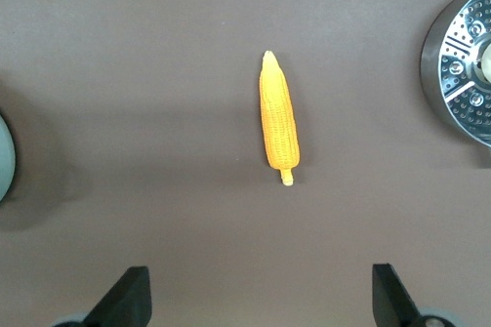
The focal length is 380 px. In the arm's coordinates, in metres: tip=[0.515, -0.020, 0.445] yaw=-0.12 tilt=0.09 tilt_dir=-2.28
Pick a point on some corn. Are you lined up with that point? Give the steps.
Corn: at (279, 136)
Spot straight below the gripper: (291, 120)
Error right in the image ≈ -0.017 m
Error up in the image ≈ -0.023 m
Image right, in the arm's axes = (cos(yaw), sin(yaw)) = (cos(-0.12), sin(-0.12)) = (0.993, -0.120)
Image up, in the arm's axes = (-sin(yaw), cos(yaw)) = (0.120, 0.993)
Move = error right × image right + error up × image up = -0.017 × (0.993, -0.120) + (-0.023) × (0.120, 0.993) = (-0.020, -0.021) m
Goal = tip + move = (0.515, -0.020) + (-0.020, -0.021) = (0.495, -0.041) m
Distance to move = √((-0.020)² + (-0.021)²) = 0.029 m
Lined up (within 0.02 m)? 0.029 ≥ 0.02, so no
